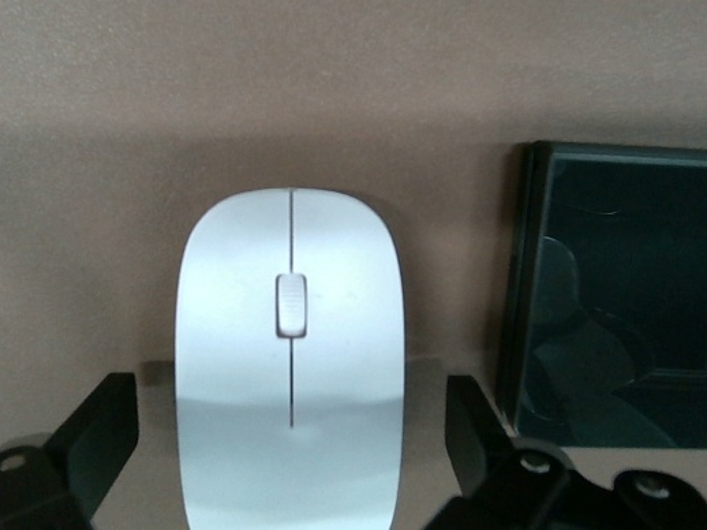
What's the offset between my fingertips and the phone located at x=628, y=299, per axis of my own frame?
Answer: Right by 3.5 inches, up by 1.6 inches and back by 0.9 inches
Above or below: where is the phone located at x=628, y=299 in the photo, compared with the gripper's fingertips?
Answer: Above
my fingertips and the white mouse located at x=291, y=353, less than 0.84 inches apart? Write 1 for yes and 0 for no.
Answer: 0
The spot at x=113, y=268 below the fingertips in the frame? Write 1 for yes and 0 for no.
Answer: 0
